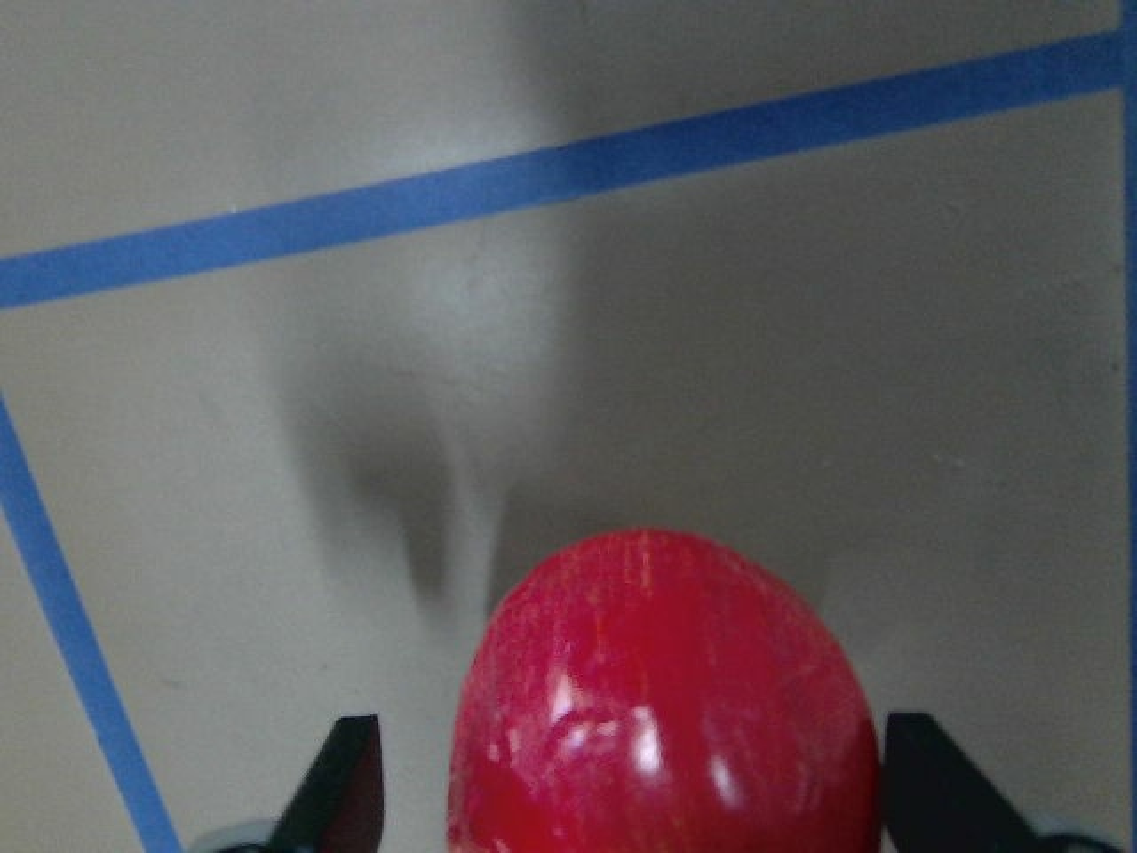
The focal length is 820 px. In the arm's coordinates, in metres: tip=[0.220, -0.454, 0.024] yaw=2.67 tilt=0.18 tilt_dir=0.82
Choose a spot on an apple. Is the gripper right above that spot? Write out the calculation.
Apple: at (665, 692)
Going straight down, the gripper lands at: (634, 653)
Gap right in the image ≈ 0.003 m
Gap up in the image ≈ 0.024 m (measured in the arm's xy plane; from this camera angle, the point appears below the landing spot)
Image right, in the arm's axes = (cos(yaw), sin(yaw)) = (cos(2.67), sin(2.67)) = (-0.891, 0.454)
Image up, in the arm's axes = (-sin(yaw), cos(yaw)) = (-0.454, -0.891)
Move = gap right · image right + gap up · image up = 0.003 · (-0.891, 0.454) + 0.024 · (-0.454, -0.891) = (-0.014, -0.020) m
New position = tip + move = (0.220, -0.454) + (-0.014, -0.020) = (0.206, -0.474) m
Length of the move = √((-0.014)² + (-0.020)²) = 0.024 m
Lined up (within 0.02 m)? 0.024 ≥ 0.02, so no
